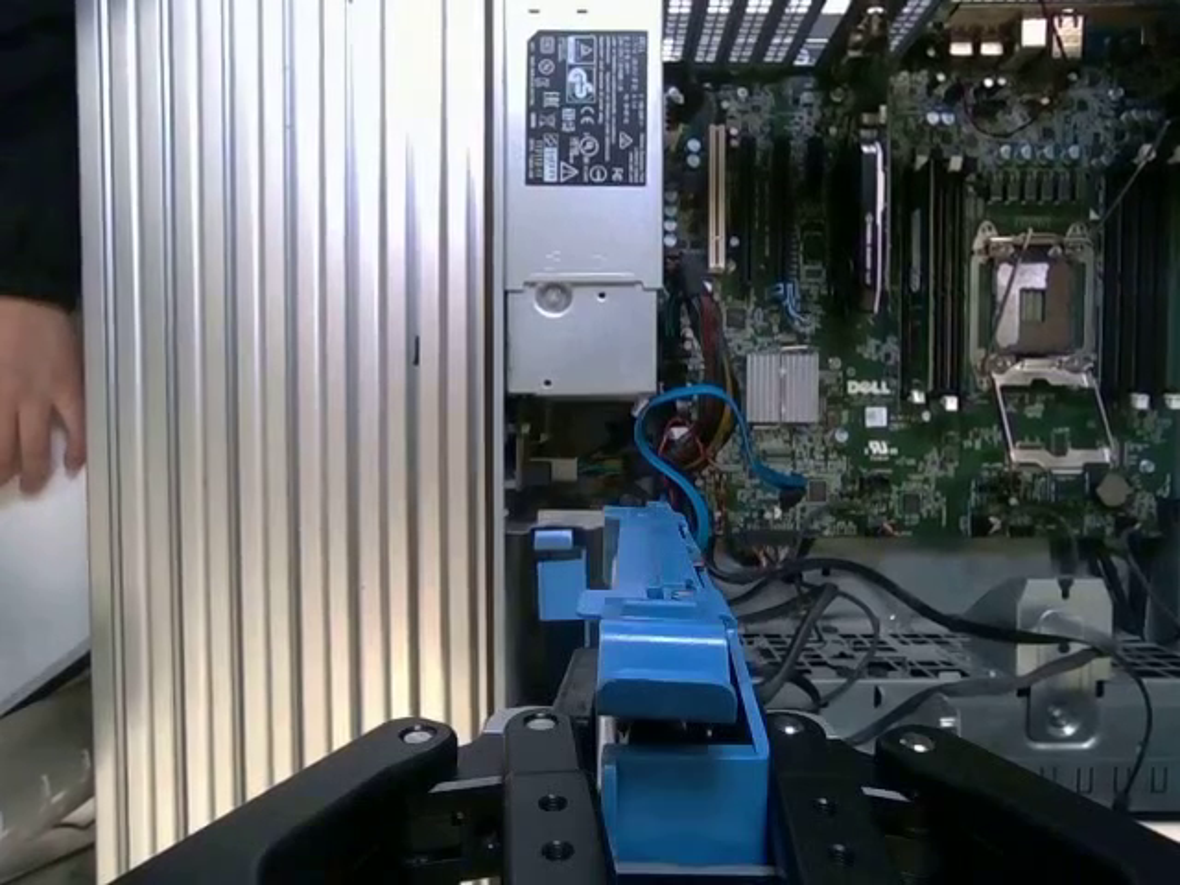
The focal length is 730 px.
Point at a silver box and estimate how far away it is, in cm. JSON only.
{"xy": [583, 249], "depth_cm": 30.1}
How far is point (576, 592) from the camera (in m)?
0.316
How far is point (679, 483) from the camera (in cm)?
34.5
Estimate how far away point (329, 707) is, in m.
0.470
